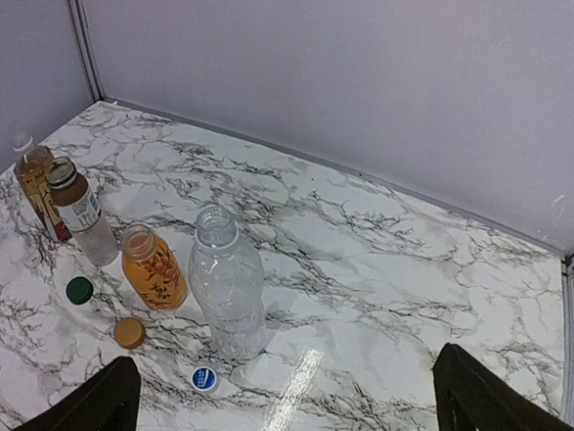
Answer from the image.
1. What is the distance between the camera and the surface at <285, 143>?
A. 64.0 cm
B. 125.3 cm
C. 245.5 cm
A
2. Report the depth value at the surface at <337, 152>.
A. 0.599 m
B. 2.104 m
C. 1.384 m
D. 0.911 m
A
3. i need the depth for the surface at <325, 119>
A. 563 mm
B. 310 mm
A
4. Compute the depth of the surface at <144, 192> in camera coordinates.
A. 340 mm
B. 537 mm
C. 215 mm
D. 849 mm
B
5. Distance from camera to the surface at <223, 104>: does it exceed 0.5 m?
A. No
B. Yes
B
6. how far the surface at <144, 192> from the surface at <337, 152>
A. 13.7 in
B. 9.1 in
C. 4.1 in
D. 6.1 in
A
